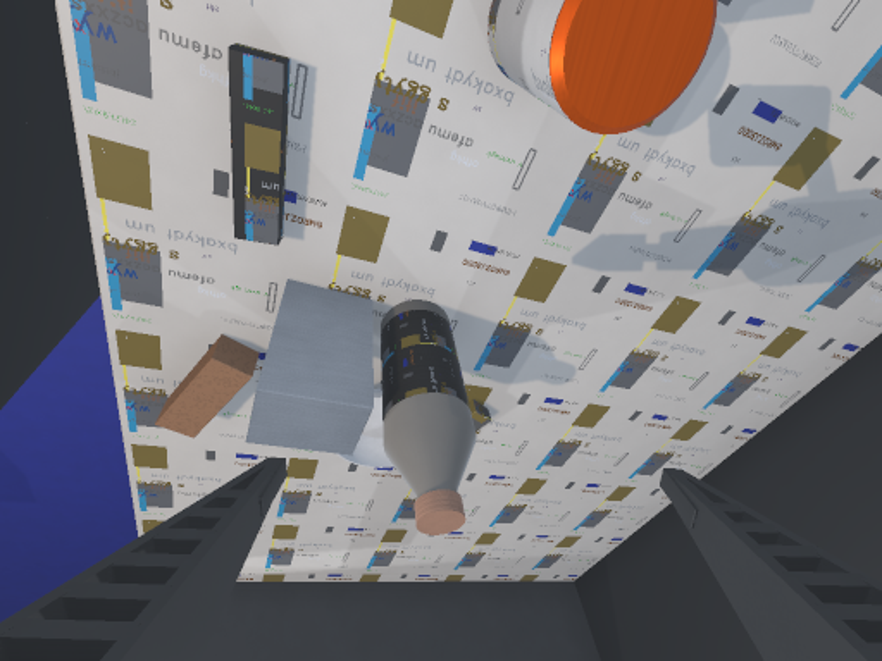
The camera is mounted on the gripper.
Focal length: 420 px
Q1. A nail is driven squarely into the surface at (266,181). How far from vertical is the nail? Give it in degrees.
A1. 0°

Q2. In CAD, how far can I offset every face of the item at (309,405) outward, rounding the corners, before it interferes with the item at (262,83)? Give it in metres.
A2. 0.040m

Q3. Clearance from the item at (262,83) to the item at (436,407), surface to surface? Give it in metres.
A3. 0.108m

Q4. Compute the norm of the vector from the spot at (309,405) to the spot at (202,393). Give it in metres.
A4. 0.163m

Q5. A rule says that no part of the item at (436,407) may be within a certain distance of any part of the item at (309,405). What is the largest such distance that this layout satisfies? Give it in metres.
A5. 0.014m

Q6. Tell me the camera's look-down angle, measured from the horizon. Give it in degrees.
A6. 50°

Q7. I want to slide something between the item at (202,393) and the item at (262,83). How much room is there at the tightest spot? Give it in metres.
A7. 0.108m

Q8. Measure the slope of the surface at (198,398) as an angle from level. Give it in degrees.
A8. 0°

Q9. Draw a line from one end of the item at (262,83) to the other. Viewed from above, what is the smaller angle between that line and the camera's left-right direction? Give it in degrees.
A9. 75°

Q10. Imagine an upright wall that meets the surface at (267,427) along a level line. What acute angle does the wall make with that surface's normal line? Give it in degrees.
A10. 0°

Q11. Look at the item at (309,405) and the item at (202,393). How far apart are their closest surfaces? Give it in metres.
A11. 0.035m

